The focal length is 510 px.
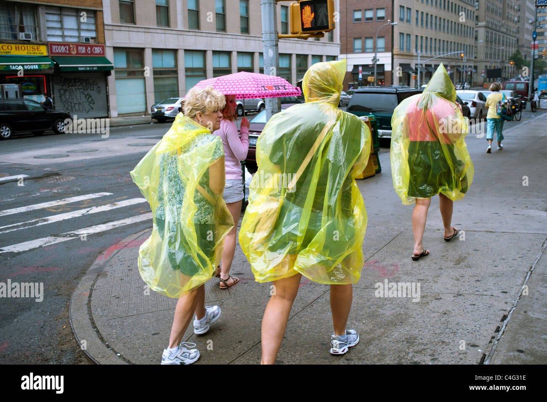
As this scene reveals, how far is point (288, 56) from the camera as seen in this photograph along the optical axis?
44438mm

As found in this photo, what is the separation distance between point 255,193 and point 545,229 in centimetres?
423

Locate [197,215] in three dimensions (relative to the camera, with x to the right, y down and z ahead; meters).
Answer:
(-0.47, 0.09, 3.15)

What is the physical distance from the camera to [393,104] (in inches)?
572

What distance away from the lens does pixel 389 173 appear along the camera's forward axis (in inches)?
414

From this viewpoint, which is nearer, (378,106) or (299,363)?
(299,363)

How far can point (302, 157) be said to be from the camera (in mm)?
2992

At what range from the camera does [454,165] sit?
5.25 metres

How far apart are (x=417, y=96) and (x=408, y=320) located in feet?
7.91

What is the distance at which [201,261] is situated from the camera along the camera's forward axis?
10.4 ft

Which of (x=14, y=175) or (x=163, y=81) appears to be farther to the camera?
(x=163, y=81)

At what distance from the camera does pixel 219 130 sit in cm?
430

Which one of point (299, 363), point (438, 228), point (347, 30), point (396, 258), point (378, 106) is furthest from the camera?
point (347, 30)

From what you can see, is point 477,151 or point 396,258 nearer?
point 396,258

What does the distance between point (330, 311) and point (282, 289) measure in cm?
114

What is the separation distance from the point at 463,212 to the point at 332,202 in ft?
14.9

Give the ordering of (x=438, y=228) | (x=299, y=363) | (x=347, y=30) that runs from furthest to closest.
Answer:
(x=347, y=30), (x=438, y=228), (x=299, y=363)

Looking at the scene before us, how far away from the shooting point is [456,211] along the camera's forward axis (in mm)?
7023

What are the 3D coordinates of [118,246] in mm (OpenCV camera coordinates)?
(-1857, 543, 6145)

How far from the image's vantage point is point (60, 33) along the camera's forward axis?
91.8 ft

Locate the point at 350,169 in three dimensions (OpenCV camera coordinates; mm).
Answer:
(469, -193, 3111)

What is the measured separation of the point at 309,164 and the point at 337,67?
68cm

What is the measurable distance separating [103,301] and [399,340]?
98.2 inches
